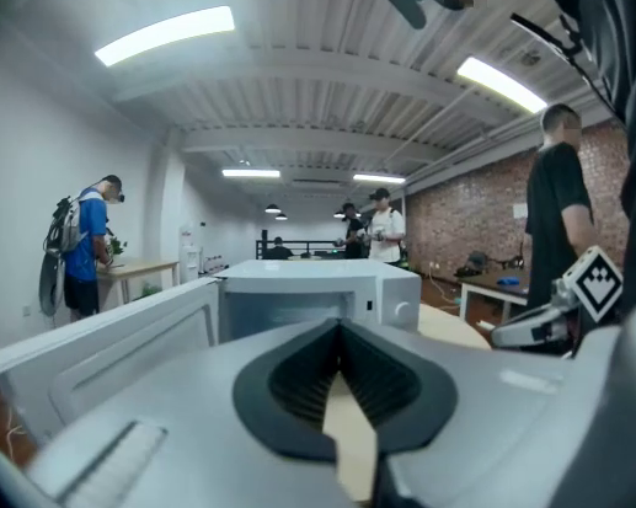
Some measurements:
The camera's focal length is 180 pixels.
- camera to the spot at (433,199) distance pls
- approx. 11.6 feet
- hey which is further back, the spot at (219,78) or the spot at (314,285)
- the spot at (219,78)
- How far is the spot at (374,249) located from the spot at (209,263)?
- approx. 13.1 feet
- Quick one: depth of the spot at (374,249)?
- approx. 6.2 feet
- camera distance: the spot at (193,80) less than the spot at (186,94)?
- yes
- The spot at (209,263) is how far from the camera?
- approx. 13.8 feet
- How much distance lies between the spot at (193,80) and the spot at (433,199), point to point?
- approx. 14.9 feet
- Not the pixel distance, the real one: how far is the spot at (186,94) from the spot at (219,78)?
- approx. 2.9 feet
